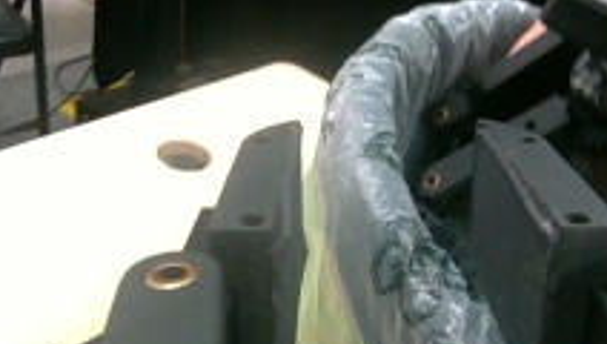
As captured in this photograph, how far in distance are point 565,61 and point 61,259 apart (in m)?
0.36

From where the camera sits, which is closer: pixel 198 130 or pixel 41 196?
pixel 41 196

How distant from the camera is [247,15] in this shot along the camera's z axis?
1.66m

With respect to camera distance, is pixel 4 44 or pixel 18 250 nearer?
pixel 18 250

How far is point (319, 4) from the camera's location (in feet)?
4.97

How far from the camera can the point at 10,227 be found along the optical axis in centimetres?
44.9

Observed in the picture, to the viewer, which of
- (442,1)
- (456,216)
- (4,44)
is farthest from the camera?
(442,1)

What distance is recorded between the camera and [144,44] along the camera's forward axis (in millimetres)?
1688

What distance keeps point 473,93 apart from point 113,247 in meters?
0.34

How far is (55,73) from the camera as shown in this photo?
188.9 cm

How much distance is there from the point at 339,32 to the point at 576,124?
1.38 m

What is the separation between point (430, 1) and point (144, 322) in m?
1.36

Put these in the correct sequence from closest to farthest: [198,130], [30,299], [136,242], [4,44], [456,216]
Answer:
1. [456,216]
2. [30,299]
3. [136,242]
4. [198,130]
5. [4,44]

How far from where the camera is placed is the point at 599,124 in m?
0.17

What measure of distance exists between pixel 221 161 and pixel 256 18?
1148mm

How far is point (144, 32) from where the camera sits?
1666 millimetres

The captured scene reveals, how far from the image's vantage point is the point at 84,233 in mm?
461

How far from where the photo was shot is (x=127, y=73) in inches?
67.33

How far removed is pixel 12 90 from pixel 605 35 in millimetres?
1838

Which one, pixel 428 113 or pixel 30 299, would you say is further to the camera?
pixel 30 299

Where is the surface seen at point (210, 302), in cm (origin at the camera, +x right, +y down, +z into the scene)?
(-1.0, 1.4, 6.7)

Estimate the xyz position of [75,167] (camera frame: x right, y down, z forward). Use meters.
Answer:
(-0.186, -0.004, 0.518)

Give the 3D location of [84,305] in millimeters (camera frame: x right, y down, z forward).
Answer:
(-140, 85, 409)
